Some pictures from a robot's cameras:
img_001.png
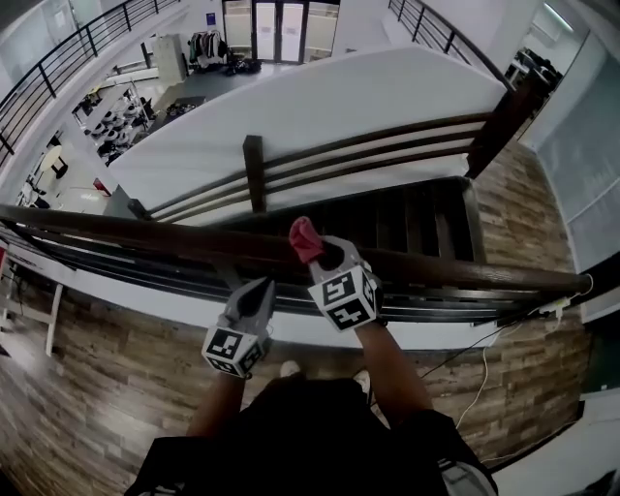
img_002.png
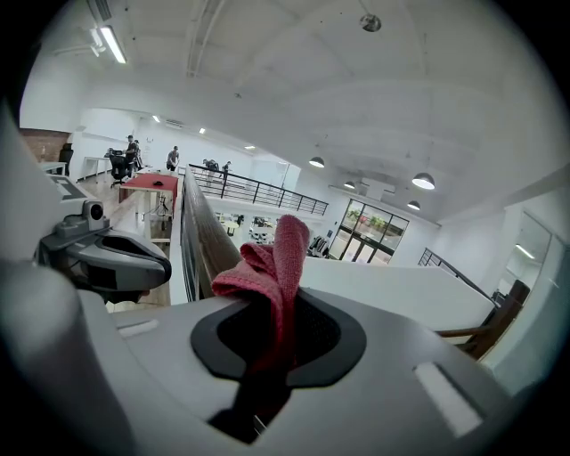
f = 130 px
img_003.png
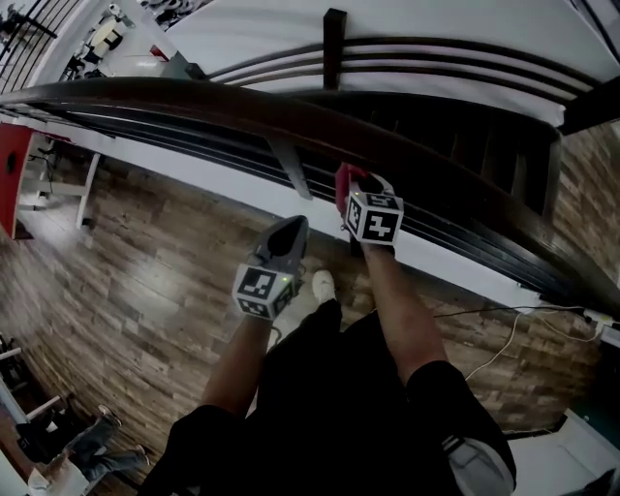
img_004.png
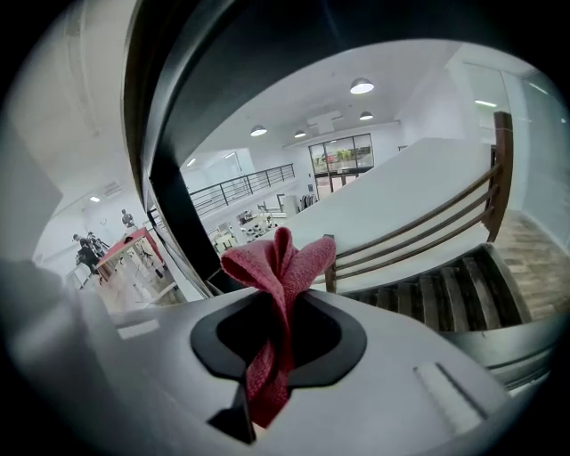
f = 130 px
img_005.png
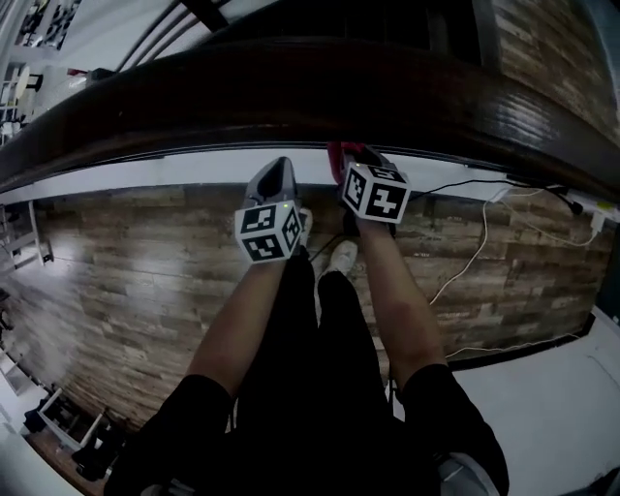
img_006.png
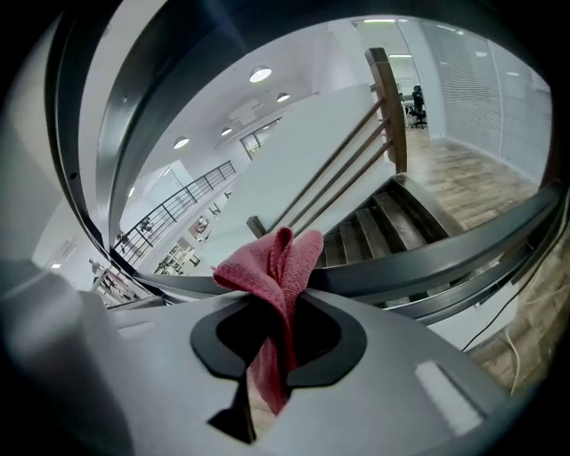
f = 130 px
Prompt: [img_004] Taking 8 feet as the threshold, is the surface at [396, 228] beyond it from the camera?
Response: nope

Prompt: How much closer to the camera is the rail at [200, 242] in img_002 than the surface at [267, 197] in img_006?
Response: 4.8 feet

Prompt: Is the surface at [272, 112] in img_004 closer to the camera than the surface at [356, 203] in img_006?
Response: nope

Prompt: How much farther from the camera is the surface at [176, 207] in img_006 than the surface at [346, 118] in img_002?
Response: 5.2 feet

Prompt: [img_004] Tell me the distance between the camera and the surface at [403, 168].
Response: about 3.0 feet

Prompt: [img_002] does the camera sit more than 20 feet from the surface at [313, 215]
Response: yep

